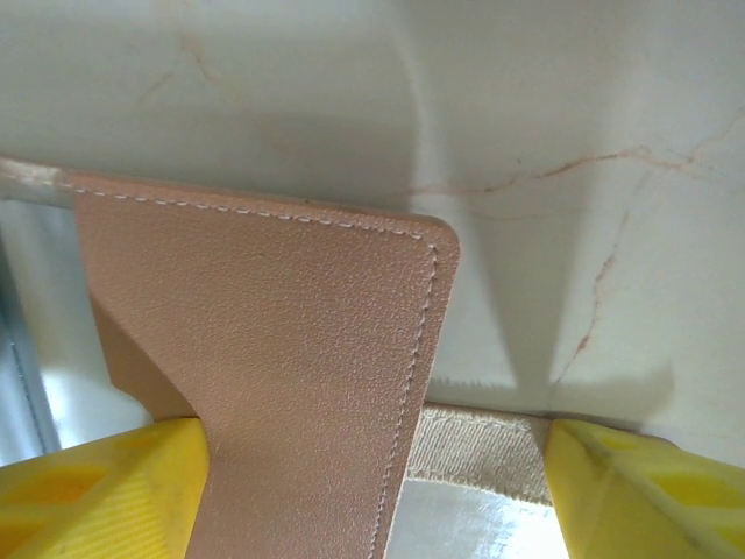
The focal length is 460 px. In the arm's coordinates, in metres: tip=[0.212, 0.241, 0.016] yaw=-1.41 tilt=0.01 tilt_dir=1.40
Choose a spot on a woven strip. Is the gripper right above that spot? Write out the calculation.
Woven strip: pixel (477, 443)
Where the gripper would land: (376, 443)
Gap right in the image ≈ 0.021 m
Gap up in the image ≈ -0.002 m
Image right, in the arm's axes = (cos(yaw), sin(yaw)) = (cos(-1.41), sin(-1.41)) = (0.160, -0.987)
Image up, in the arm's axes = (-sin(yaw), cos(yaw)) = (0.987, 0.160)
Move = gap right × image right + gap up × image up = 0.021 × (0.160, -0.987) + (-0.002) × (0.987, 0.160) = (0.001, -0.021) m
Target = tip + move = (0.212, 0.241) + (0.001, -0.021) = (0.213, 0.220) m
Distance to move = √(0.001² + (-0.021)²) = 0.021 m
Lined up (within 0.02 m)? 0.021 ≥ 0.02, so no
